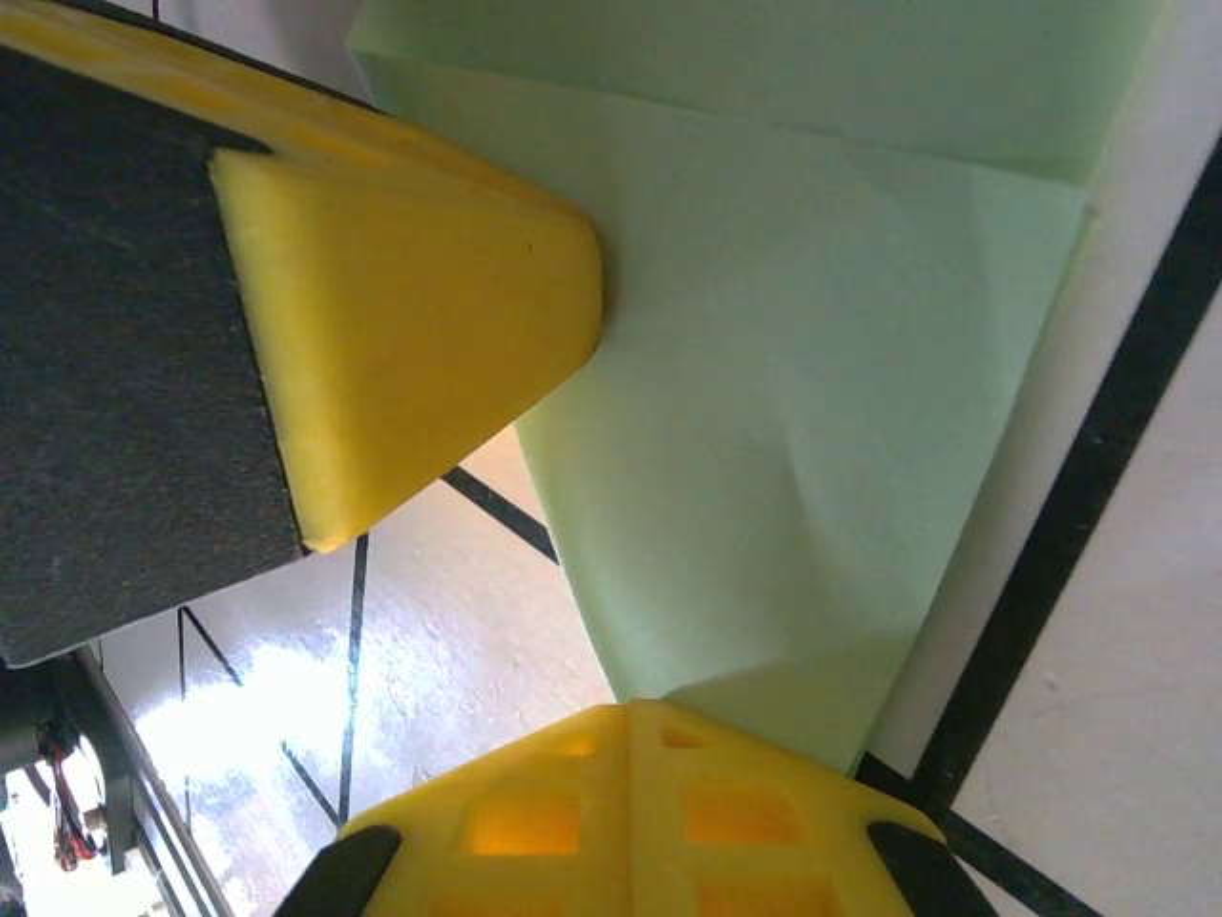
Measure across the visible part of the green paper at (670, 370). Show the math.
True size ≈ 6.6 cm
Edges: (609, 678), (721, 116)
Size in pixels = √((721 − 609)² + (678 − 116)²) = 573 px
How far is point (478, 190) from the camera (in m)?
0.072
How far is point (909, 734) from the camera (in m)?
0.070
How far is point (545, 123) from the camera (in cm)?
8.8
